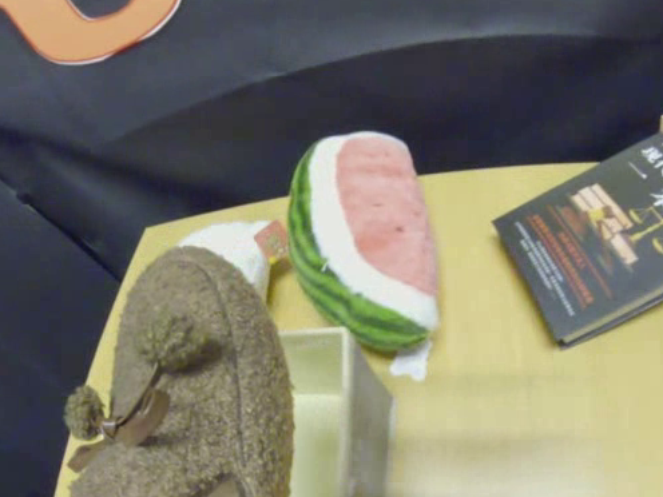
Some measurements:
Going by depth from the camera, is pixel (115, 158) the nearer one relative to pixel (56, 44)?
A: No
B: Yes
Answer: A
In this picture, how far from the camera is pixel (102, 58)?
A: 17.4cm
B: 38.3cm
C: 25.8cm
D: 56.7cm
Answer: D
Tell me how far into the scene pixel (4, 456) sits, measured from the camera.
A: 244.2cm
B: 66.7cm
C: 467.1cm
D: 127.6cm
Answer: B
